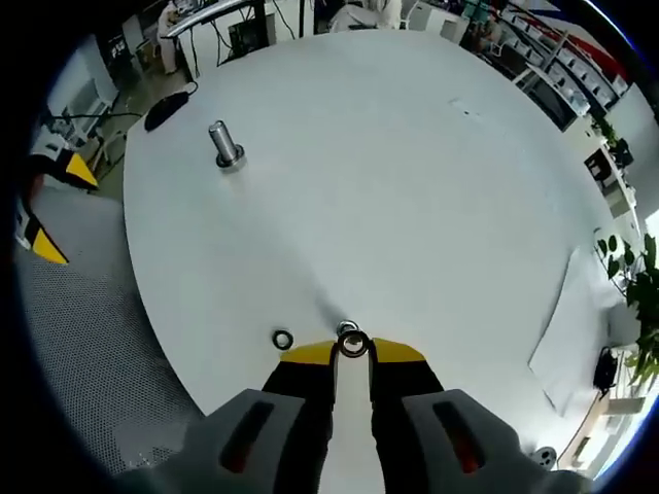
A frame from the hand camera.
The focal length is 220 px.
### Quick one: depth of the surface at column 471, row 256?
approximately 21.8cm

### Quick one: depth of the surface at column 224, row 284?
approximately 18.8cm

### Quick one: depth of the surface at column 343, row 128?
approximately 26.2cm

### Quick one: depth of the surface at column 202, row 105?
approximately 27.4cm

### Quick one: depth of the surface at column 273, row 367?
approximately 16.8cm

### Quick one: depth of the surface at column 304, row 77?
approximately 30.6cm

